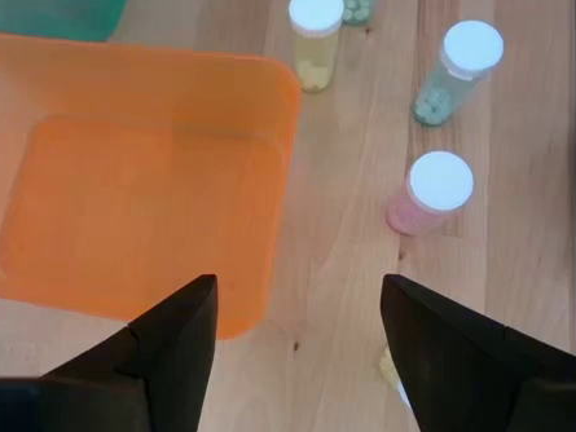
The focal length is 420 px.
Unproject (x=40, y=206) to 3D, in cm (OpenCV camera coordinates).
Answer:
(-15.4, -0.6, 24.9)

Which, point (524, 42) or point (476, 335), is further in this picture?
point (524, 42)

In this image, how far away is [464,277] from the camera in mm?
236

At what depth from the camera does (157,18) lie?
0.281m

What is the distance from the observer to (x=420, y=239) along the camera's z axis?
0.241 m

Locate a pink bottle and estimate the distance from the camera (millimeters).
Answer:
(435, 193), 183 millimeters

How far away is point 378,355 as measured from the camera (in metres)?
0.226

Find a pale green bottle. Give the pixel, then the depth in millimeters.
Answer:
(460, 67), 198 millimeters

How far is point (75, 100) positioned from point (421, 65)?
217 millimetres

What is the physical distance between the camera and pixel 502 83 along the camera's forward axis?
26.5 centimetres

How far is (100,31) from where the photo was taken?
27.1 cm

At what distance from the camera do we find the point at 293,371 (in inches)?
8.81

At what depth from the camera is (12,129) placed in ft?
0.847

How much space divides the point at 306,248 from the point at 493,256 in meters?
0.103

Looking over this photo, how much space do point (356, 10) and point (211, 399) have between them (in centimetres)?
24.9

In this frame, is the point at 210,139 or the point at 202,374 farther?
the point at 210,139

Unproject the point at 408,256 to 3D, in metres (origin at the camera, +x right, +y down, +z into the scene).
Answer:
(0.067, 0.023, 0.239)

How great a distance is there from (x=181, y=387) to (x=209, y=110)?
192 mm

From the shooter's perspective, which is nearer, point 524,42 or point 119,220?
point 119,220
